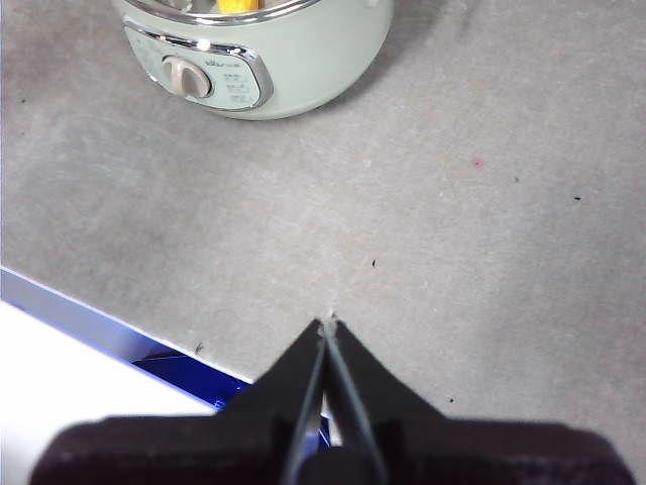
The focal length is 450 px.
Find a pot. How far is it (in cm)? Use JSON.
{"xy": [263, 52], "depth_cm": 33.7}
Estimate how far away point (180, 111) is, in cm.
44.8
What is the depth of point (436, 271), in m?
0.387
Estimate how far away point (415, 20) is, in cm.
46.4
